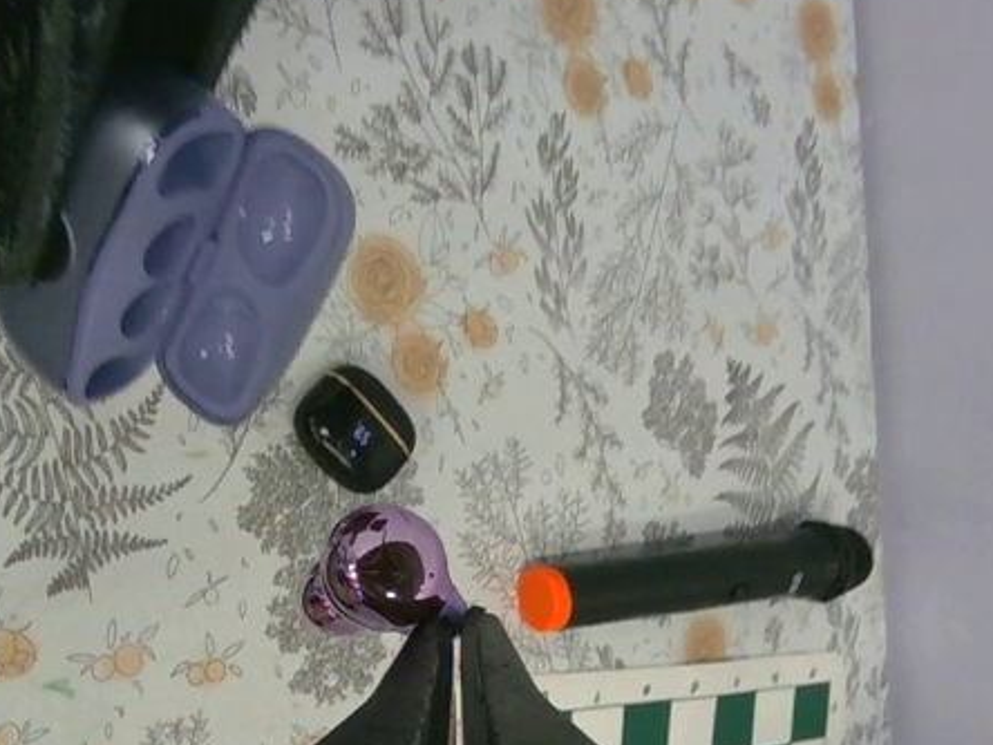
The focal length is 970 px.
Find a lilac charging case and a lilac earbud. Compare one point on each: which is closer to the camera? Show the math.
Lilac charging case: at (200, 247), depth ≈ 17.4 cm
Lilac earbud: at (379, 587), depth ≈ 13.5 cm
Compare the depths: 13.5 < 17.4
Answer: lilac earbud
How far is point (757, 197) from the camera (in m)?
0.574
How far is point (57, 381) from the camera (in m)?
0.177
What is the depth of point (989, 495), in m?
0.604
